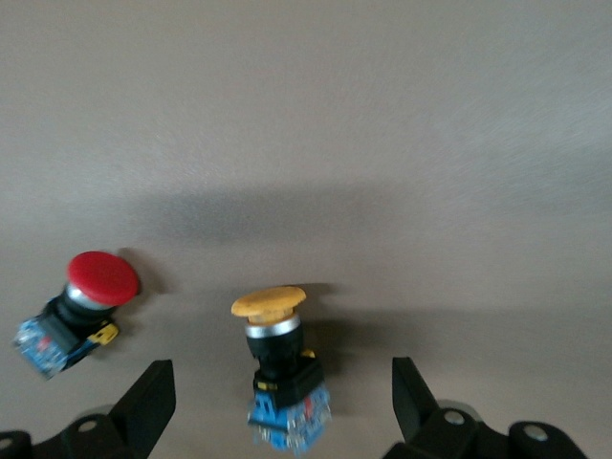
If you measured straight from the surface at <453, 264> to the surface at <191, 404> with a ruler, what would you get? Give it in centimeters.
18.3

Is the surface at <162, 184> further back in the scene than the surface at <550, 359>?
yes

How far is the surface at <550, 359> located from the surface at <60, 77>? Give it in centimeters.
31.9

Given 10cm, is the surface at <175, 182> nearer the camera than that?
no

